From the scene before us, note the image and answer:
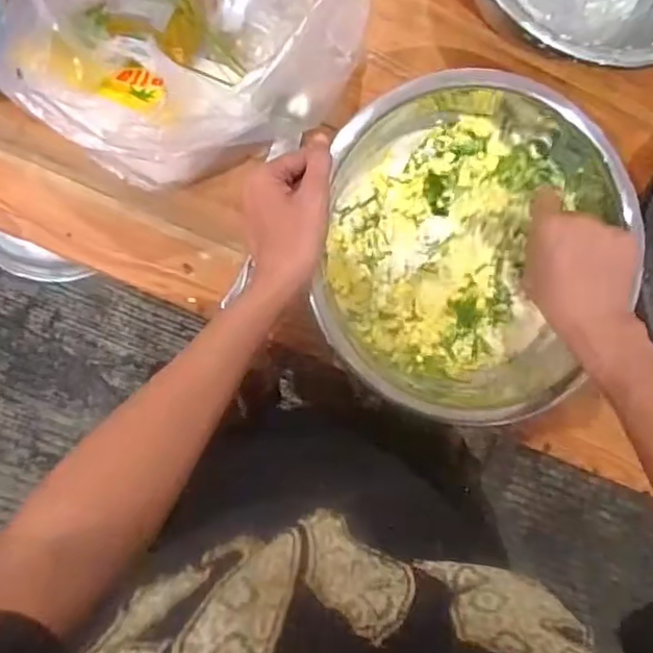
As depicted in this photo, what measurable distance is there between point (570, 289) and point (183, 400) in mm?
273

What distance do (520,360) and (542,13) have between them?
331 millimetres

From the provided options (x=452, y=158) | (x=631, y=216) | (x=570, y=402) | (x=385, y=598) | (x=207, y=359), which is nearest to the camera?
(x=385, y=598)

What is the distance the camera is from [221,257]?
576mm

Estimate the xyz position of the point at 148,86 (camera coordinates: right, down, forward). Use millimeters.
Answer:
(-124, -168, 456)

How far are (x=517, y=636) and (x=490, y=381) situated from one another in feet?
1.171

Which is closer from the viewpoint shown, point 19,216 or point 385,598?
point 385,598

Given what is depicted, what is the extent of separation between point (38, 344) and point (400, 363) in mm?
976

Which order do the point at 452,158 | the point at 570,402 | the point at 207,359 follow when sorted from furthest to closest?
the point at 570,402 → the point at 452,158 → the point at 207,359

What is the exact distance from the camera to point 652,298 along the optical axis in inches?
22.43

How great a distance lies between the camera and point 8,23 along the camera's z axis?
1.422 ft

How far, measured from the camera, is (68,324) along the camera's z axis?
131.6cm

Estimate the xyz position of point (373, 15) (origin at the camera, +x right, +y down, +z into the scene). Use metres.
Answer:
(0.043, -0.286, 0.585)

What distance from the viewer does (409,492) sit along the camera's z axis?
25.17 inches

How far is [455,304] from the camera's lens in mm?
582

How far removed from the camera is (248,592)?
24.2cm

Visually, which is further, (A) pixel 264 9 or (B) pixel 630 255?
(A) pixel 264 9

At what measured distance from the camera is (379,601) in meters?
0.250

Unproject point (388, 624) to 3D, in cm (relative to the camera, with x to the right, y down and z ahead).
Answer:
(2.3, 10.7, 24.5)

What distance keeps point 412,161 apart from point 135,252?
0.836ft

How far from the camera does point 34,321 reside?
1313 millimetres

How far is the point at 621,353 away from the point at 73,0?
1.478ft

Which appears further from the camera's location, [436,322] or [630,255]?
[436,322]
